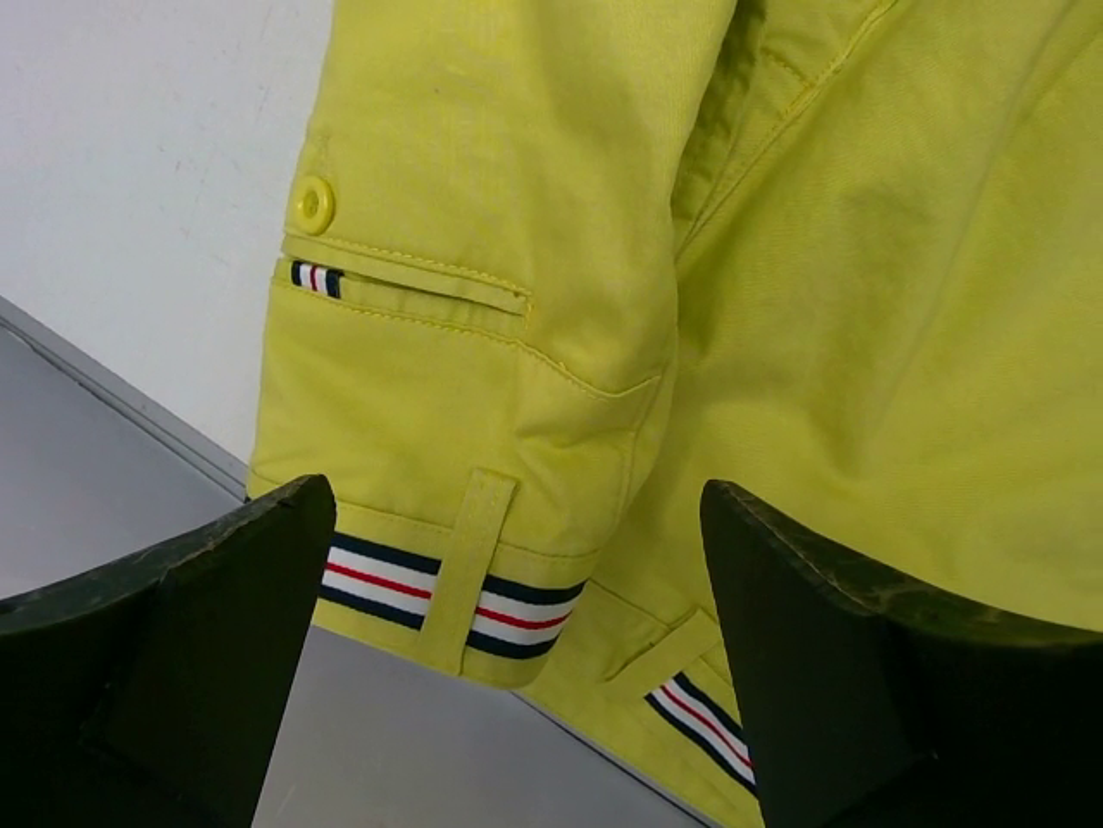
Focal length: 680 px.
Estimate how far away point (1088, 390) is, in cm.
17.9
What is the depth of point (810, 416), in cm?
19.7
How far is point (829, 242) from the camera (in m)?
0.16
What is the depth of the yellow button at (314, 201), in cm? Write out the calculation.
Actual size ≈ 1.5 cm
Edge pixels: (312, 234), (317, 179)
Apparent size = √((317 - 312)² + (234 - 179)²) = 55 px
Depth = focal length · actual size / apparent size = 680 · 1.5 / 55 = 18.5 cm
